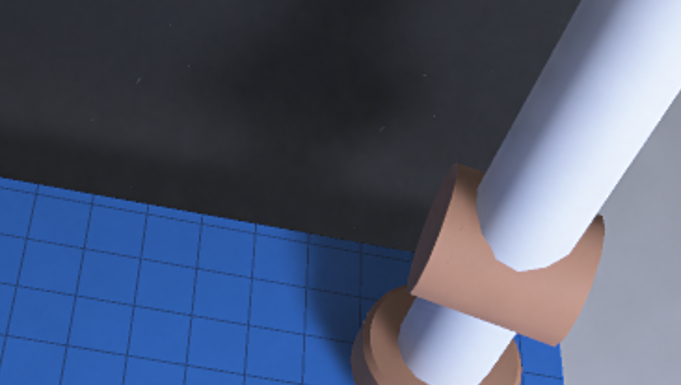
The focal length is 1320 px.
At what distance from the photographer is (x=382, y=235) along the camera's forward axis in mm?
1060

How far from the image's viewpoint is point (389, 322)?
2.796 ft

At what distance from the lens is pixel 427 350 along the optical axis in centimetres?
81.2

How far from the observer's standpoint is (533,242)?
2.343 ft

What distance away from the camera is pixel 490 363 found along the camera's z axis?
2.681 ft

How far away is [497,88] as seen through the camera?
927mm

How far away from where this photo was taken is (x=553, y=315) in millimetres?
740
